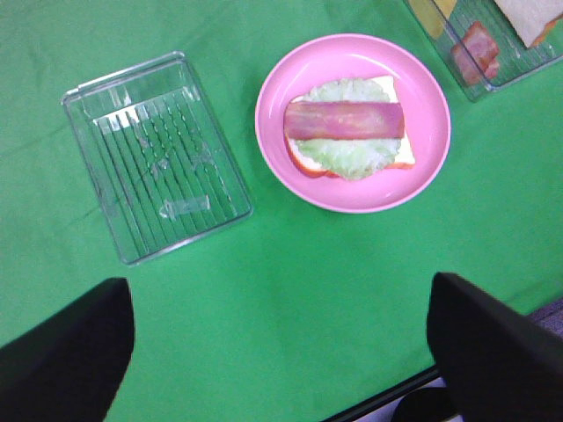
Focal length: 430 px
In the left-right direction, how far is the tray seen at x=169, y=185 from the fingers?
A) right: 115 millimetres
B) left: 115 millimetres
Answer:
B
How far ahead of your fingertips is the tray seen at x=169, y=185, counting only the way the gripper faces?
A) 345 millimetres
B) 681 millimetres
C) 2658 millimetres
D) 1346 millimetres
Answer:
A
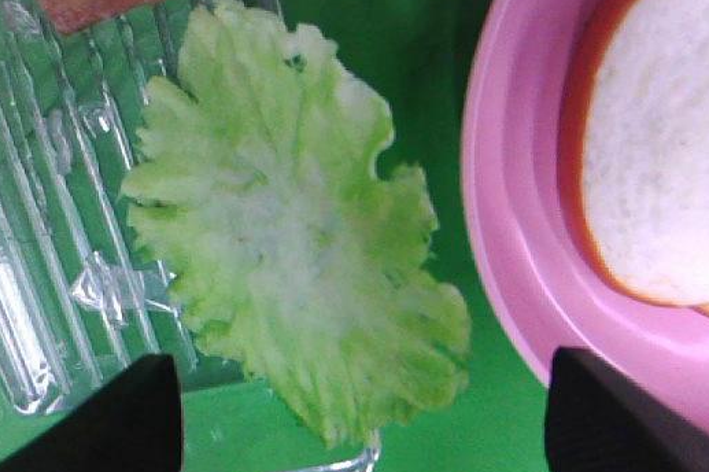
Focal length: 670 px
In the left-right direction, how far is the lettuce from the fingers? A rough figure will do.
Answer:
Left: 14 millimetres
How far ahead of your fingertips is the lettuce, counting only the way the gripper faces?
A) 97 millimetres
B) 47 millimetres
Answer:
B
